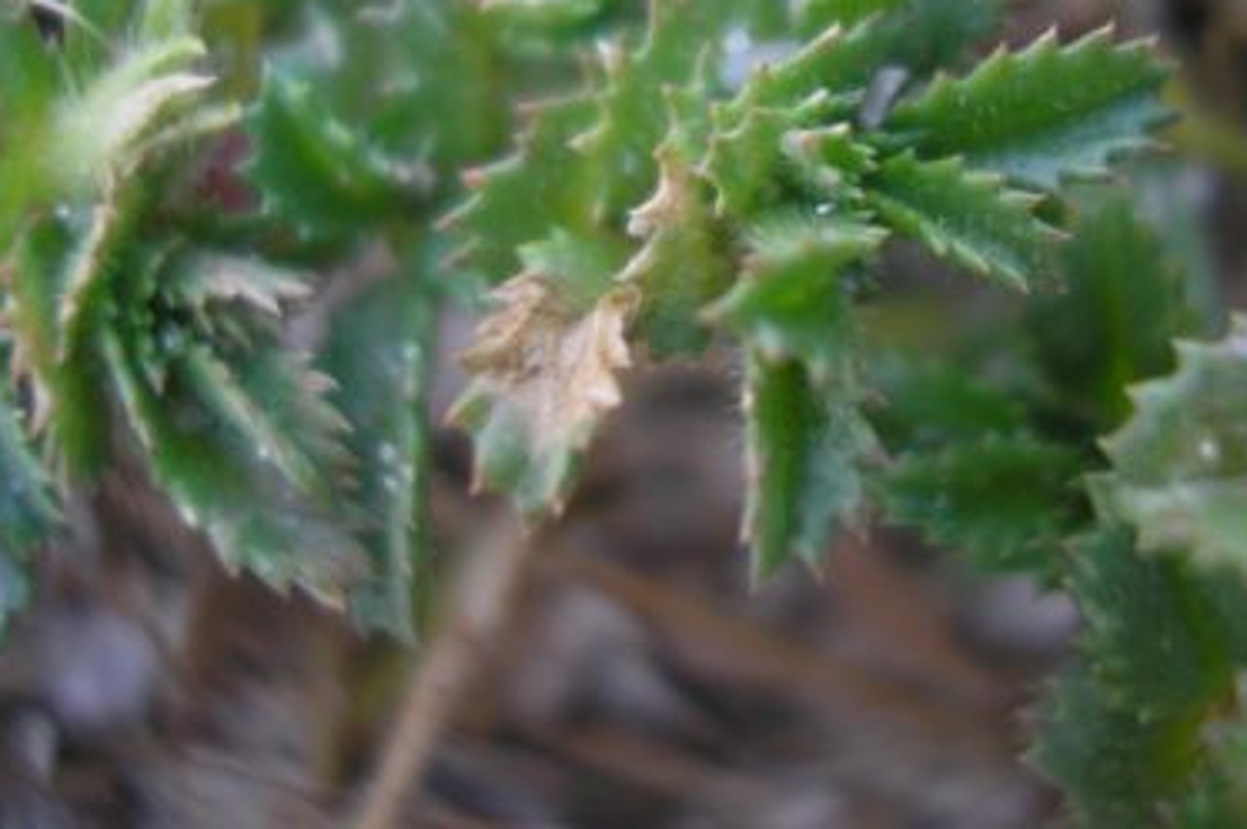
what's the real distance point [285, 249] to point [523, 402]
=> 1.9cm
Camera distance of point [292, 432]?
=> 14.8cm
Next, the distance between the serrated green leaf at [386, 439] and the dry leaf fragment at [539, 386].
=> 1.2cm
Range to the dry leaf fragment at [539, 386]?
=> 14.4cm
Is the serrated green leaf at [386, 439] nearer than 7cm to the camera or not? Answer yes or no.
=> no
